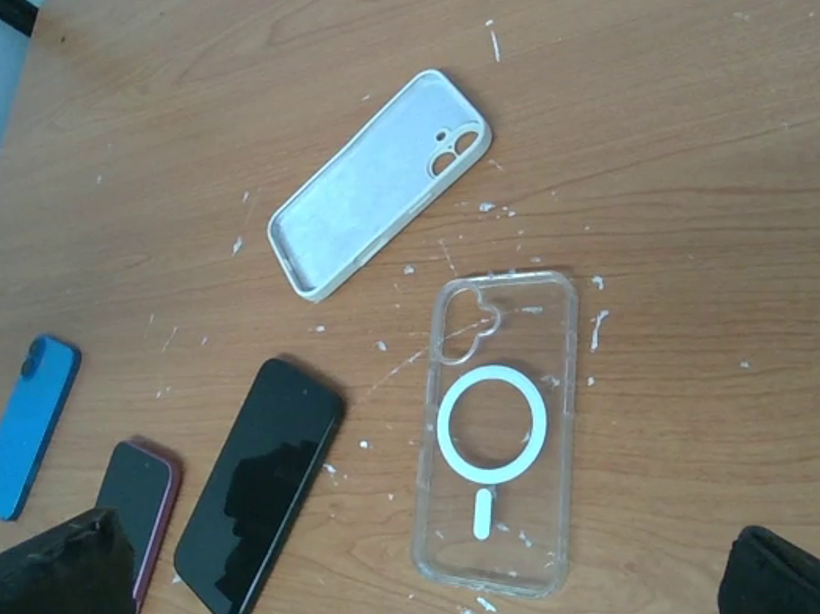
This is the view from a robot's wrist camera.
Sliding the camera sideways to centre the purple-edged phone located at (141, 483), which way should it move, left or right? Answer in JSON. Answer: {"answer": "left"}
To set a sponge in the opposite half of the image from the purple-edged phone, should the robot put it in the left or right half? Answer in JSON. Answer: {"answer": "right"}
